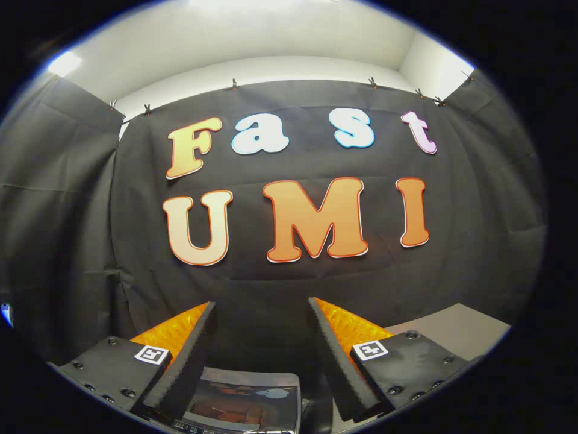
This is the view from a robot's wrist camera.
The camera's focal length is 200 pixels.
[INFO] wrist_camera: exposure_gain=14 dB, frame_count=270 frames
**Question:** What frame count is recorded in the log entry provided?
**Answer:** 270 frames

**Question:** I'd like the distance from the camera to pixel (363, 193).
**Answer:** 65.8 centimeters

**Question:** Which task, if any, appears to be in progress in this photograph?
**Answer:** No clear task; the open gripper faces a lettered backdrop

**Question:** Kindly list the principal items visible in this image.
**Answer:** Gripper fingers, square markers, cut-out letters, black fabric, clips, ceiling lights

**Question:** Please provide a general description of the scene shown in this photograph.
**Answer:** A fisheye view shows colourful cut-out letters attached to a dark fabric backdrop beneath a pale ceiling. Two gripper fingers with orange inner parts and black-and-white square markers extend into the lower part of the frame. A dark, glossy object with a grey rim is visible between them at the bottom.

